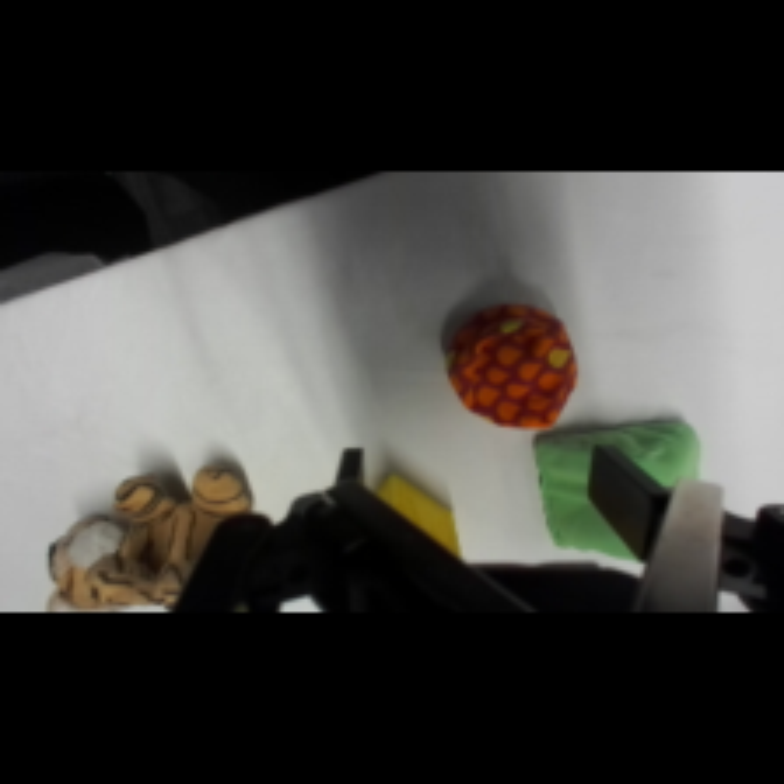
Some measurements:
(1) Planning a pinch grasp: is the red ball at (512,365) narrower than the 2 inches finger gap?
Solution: No
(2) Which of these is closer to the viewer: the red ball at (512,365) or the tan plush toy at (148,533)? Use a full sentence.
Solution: Depth-wise, of the red ball at (512,365) and the tan plush toy at (148,533), the nearer is the red ball.
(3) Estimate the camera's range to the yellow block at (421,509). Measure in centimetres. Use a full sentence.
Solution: Relative to the camera, the yellow block at (421,509) sits at a depth of 28.3 centimetres.
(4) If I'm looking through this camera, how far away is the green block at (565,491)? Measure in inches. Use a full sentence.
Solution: Looking through the camera, the green block at (565,491) is about 10.9 inches away.
